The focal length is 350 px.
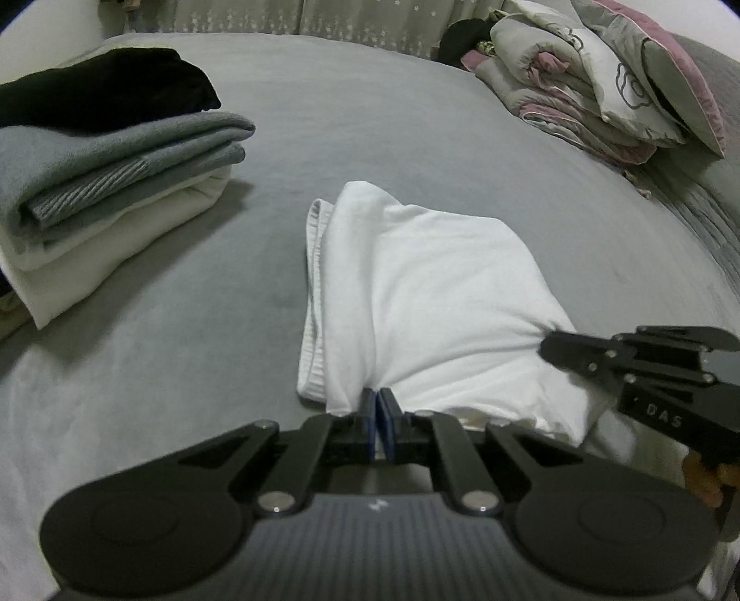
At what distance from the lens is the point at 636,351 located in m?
0.156

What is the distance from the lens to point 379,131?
39.1cm

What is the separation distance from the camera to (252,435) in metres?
0.083

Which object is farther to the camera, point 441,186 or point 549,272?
point 441,186

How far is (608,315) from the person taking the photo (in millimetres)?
277

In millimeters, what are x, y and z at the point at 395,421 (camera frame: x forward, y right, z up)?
(108, 5, -32)

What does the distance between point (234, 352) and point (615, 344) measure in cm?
21.0

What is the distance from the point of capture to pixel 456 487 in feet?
0.203

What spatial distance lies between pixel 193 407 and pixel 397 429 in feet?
0.335

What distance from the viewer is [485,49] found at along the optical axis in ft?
3.928

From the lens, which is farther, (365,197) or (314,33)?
(314,33)

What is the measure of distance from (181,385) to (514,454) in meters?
0.148

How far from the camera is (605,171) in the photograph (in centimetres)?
66.3

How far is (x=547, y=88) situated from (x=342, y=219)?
0.856m

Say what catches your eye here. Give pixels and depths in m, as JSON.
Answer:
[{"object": "white folded garment", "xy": [430, 296], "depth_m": 0.196}, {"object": "grey bed sheet", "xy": [416, 116], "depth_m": 0.470}]

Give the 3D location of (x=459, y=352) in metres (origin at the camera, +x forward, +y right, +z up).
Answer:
(0.183, 0.043, -0.017)

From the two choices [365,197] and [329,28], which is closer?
[365,197]

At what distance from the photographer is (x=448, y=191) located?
0.328 meters
